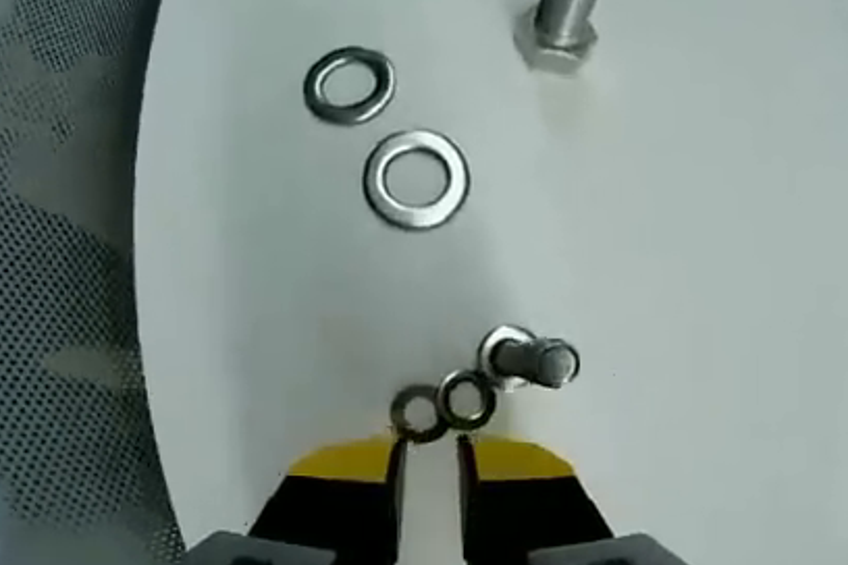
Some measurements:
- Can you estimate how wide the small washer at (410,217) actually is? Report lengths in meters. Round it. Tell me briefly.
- The breadth of the small washer at (410,217) is about 0.04 m.
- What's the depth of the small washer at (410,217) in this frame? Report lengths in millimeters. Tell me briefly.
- Measured from the camera, the small washer at (410,217) is 148 mm away.
